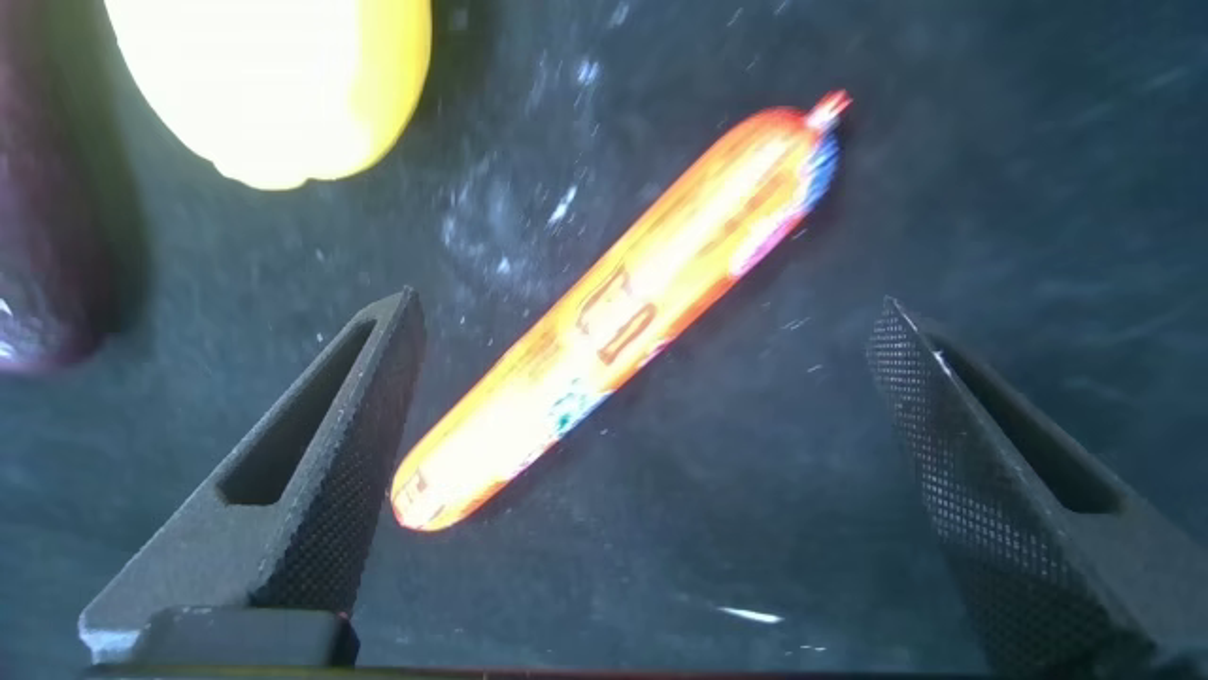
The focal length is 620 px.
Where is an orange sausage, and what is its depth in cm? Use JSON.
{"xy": [744, 195], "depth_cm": 13.8}
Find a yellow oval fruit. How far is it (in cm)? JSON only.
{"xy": [278, 82], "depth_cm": 12.7}
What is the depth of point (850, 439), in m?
0.181
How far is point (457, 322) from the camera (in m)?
0.193
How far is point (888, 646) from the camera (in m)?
0.203
